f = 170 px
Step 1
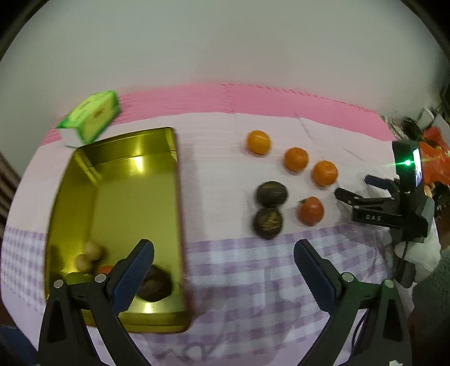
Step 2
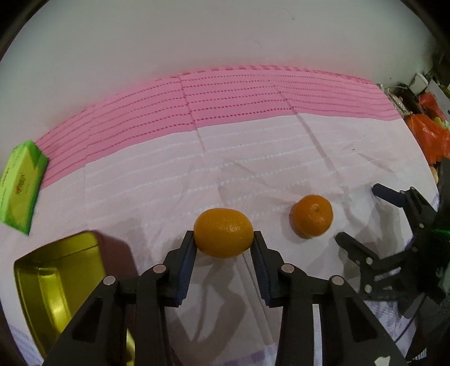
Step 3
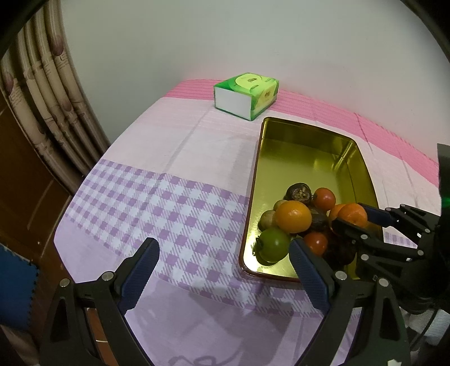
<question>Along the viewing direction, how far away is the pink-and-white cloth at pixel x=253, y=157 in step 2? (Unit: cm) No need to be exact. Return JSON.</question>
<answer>{"estimate_cm": 18}</answer>
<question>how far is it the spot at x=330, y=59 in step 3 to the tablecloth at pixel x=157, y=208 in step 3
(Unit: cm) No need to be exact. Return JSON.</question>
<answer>{"estimate_cm": 54}</answer>
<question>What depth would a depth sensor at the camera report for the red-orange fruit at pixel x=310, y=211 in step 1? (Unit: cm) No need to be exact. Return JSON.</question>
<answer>{"estimate_cm": 19}</answer>
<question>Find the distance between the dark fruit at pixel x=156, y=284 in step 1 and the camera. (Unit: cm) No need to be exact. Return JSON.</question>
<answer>{"estimate_cm": 14}</answer>
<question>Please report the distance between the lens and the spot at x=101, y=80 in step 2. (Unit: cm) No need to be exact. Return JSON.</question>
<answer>{"estimate_cm": 19}</answer>
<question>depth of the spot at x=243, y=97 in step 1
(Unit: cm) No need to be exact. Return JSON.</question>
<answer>{"estimate_cm": 36}</answer>
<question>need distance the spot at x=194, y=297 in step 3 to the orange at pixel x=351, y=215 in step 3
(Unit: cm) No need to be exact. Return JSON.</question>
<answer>{"estimate_cm": 19}</answer>
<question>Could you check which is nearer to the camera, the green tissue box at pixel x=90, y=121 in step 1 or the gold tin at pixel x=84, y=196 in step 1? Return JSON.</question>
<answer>{"estimate": "gold tin"}</answer>
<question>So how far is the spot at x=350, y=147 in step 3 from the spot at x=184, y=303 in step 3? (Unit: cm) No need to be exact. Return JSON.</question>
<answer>{"estimate_cm": 34}</answer>
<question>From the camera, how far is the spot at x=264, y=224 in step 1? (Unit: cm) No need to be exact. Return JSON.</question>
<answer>{"estimate_cm": 18}</answer>
